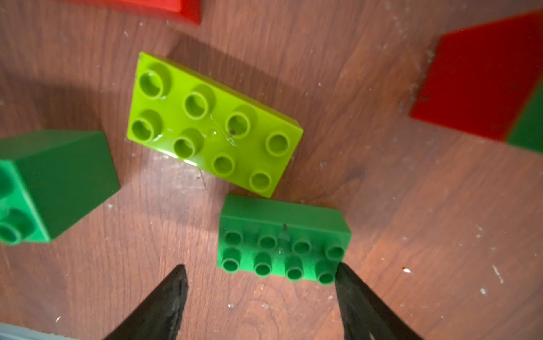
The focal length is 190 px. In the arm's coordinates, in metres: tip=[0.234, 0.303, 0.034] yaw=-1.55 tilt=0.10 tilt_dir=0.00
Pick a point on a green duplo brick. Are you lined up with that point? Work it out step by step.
Green duplo brick: at (281, 238)
Going straight down, the gripper lands at: (263, 272)
Offset right in the picture ≈ 0.008 m
Offset up in the picture ≈ 0.018 m
Picture right, in the arm's axes = (cos(yaw), sin(yaw)) = (cos(-1.55), sin(-1.55)) = (0.021, -1.000)
Picture up, in the arm's axes = (-sin(yaw), cos(yaw)) = (1.000, 0.021)
Move = offset right × picture right + offset up × picture up = 0.008 × (0.021, -1.000) + 0.018 × (1.000, 0.021) = (0.018, -0.008) m
Target = tip + move = (0.234, 0.303) + (0.018, -0.008) = (0.252, 0.295) m
Length of the move = √(0.018² + (-0.008)²) = 0.01970 m
Lined up (within 0.02 m)? 0.01970 < 0.02, so yes
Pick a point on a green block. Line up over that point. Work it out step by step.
Green block: at (193, 119)
Going straight down, the gripper lands at: (263, 272)
Offset right in the picture ≈ -0.029 m
Offset up in the picture ≈ 0.071 m
Picture right, in the arm's axes = (cos(yaw), sin(yaw)) = (cos(-1.55), sin(-1.55)) = (0.021, -1.000)
Picture up, in the arm's axes = (-sin(yaw), cos(yaw)) = (1.000, 0.021)
Move = offset right × picture right + offset up × picture up = -0.029 × (0.021, -1.000) + 0.071 × (1.000, 0.021) = (0.070, 0.030) m
Target = tip + move = (0.234, 0.303) + (0.070, 0.030) = (0.304, 0.333) m
Length of the move = √(0.070² + 0.030²) = 0.076 m
Lined up to begin with (within 0.02 m)? 0.076 ≥ 0.02, so no
